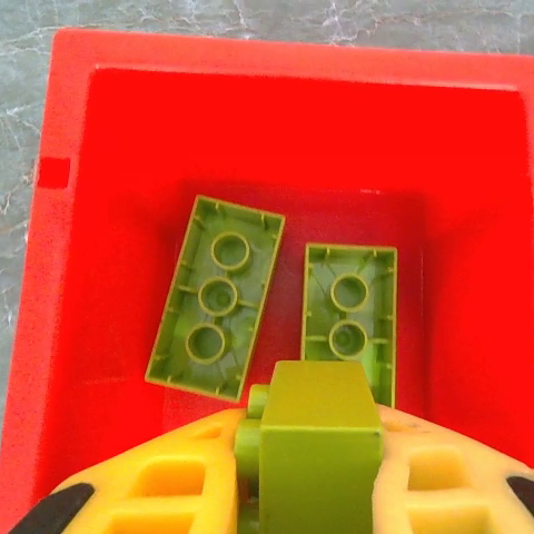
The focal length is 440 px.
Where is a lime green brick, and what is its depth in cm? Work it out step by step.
Pixel: (319, 417)
Endpoints: (235, 447), (383, 447)
Apparent span = 383 - 235 = 148 px
Real span ≈ 2.4 cm
Distance from the camera = focal length · real span / apparent span = 440 · 2.4 / 148 = 7.1 cm
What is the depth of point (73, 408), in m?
0.098
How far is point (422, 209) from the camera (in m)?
0.172
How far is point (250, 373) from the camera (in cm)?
16.3
